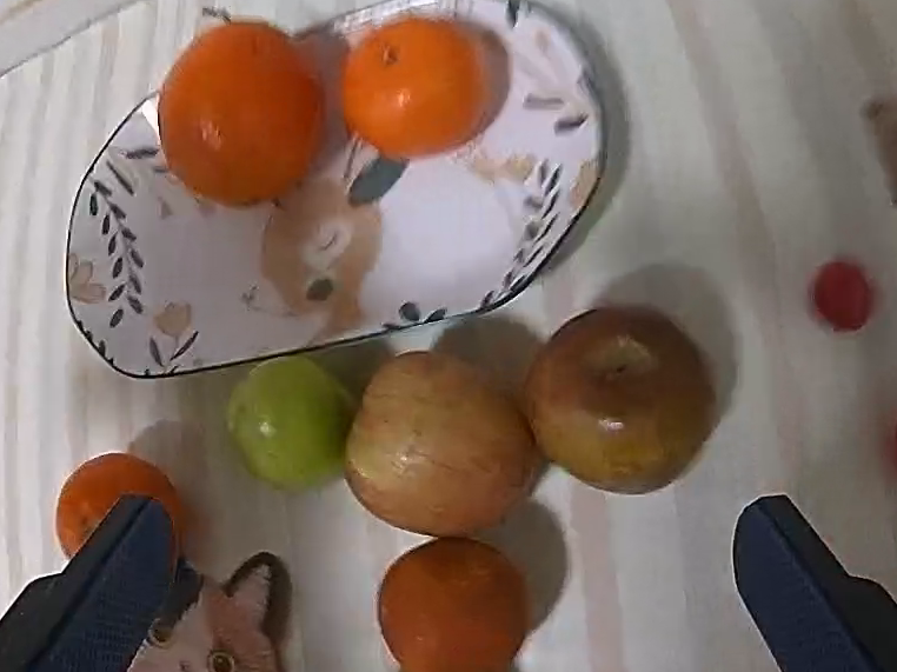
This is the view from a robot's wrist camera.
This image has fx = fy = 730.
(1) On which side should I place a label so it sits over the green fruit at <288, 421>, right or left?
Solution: Left.
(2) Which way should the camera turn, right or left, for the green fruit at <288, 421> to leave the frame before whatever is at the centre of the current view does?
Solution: Right.
